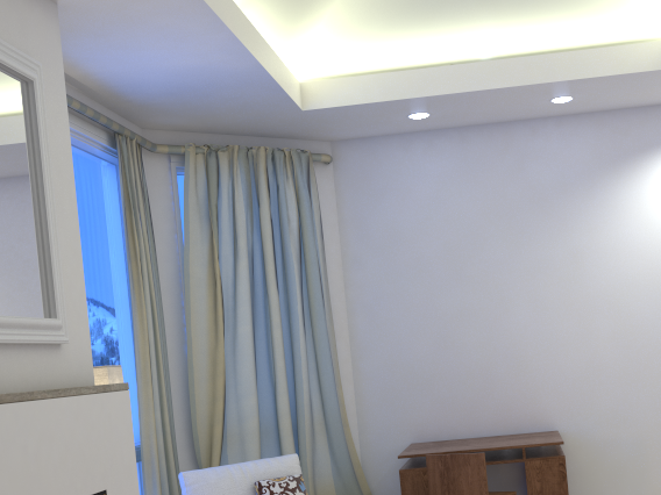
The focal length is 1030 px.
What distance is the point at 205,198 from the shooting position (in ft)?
19.3

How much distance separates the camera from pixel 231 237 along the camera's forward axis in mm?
5931

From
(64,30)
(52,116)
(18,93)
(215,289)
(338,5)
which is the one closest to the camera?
(18,93)

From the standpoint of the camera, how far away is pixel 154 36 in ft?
14.2

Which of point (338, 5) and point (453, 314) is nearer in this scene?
point (338, 5)

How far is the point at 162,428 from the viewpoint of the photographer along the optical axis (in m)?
5.20

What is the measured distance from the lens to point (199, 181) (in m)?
5.89

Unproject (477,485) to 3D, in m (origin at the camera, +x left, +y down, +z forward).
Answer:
(-0.74, 1.20, 5.09)

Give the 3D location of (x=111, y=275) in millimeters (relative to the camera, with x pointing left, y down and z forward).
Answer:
(1091, 151, 5317)

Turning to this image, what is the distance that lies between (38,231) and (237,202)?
251 cm

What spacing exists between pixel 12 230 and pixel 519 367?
11.9 ft

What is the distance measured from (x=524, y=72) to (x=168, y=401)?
8.30 ft

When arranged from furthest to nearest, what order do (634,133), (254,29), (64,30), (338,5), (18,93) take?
(634,133) → (338,5) → (254,29) → (64,30) → (18,93)

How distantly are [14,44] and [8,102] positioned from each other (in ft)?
0.77

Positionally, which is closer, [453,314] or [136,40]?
[136,40]

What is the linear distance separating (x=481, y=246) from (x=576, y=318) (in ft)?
2.39

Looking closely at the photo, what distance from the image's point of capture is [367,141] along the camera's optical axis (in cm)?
646

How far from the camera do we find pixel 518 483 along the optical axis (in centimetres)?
610

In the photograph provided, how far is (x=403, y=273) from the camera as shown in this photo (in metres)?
6.35

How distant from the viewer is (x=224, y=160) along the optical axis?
5.96 metres

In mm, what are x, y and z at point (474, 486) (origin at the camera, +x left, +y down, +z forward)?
(-723, 1208, 5098)

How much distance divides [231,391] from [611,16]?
2872 mm

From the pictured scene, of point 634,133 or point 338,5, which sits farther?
point 634,133
